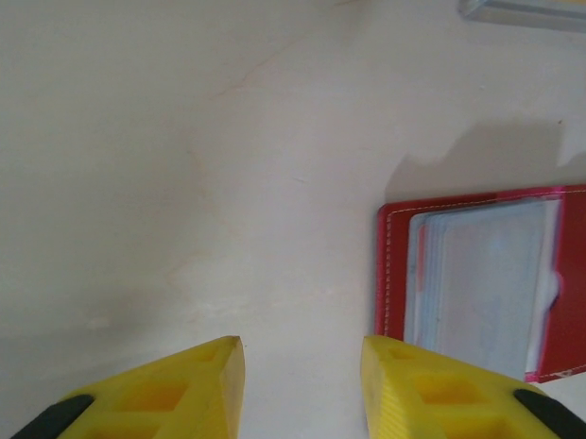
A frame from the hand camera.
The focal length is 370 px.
Input: what depth is the spot at pixel column 574, row 307 at
Output: roughly 18.8 cm
Input: Is the spot at pixel column 147, row 300 less than 20 cm from the camera?
Output: yes
Input: Which is more close to camera, the spot at pixel column 39, row 64 or the spot at pixel column 311, row 64?
Output: the spot at pixel column 39, row 64
Input: From where this photo was taken, how far away is the spot at pixel column 456, row 209?
Output: roughly 14.5 cm
Input: What's the camera depth reading for the spot at pixel column 407, row 51?
Output: roughly 13.0 cm
